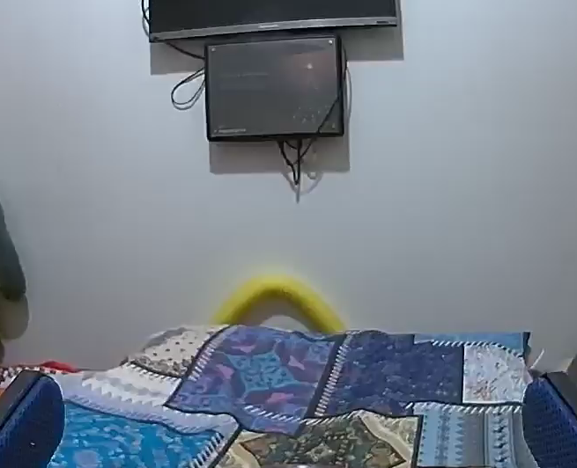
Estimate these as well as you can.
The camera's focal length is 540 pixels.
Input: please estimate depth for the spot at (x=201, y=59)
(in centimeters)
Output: 156.1 centimeters from the camera.
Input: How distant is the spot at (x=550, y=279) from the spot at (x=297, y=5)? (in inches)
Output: 43.8 inches
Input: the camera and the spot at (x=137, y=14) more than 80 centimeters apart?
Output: yes
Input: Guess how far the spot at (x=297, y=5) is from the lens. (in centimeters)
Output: About 143.6 centimeters.
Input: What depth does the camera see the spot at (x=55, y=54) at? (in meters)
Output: 1.607 meters or so.
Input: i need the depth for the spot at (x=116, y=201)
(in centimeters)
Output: Roughly 166.0 centimeters.
